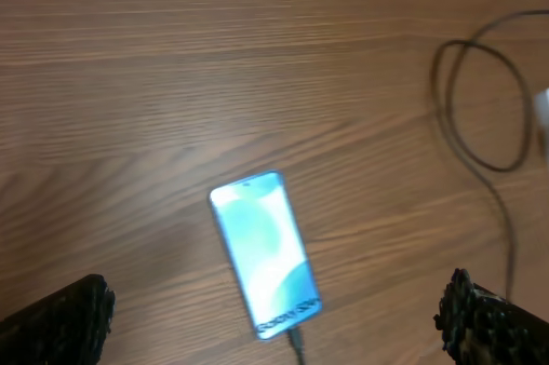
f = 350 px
Whats the length of the phone @ <251, 204>
Roughly is fine. About 16 cm.
Width of the phone @ <251, 204> please. Roughly is fine. About 7 cm.
Estimate the distance from the camera to the phone @ <251, 204>. Roughly is fine. About 35 cm.
